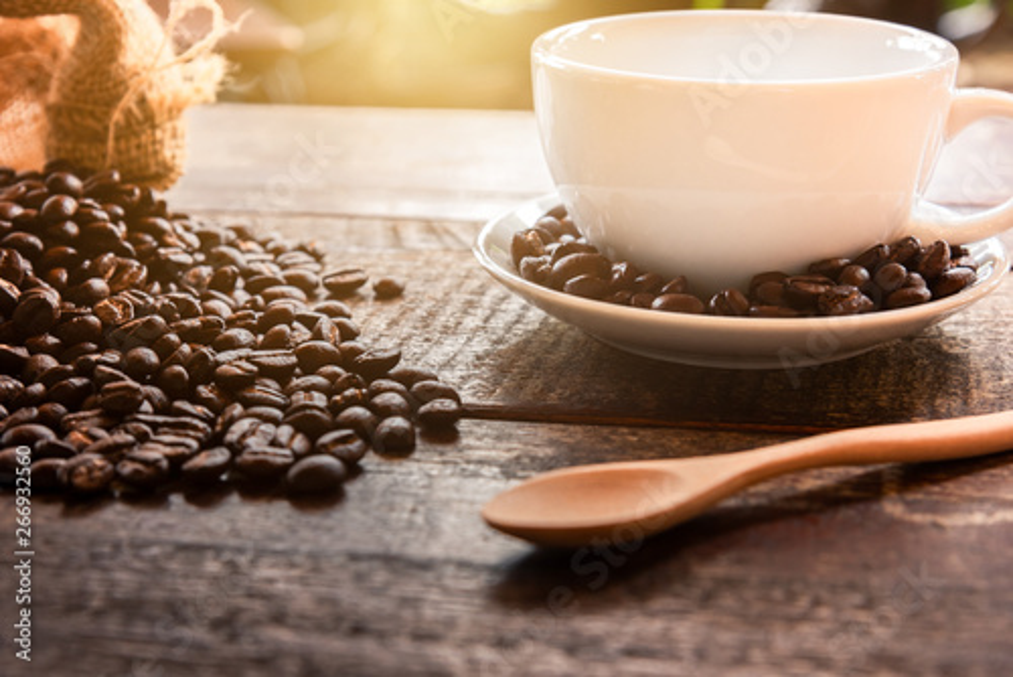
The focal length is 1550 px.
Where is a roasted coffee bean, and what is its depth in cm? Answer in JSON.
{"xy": [317, 475], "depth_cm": 29.8}
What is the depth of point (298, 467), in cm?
29.9
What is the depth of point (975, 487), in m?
0.298
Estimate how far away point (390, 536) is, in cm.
28.5
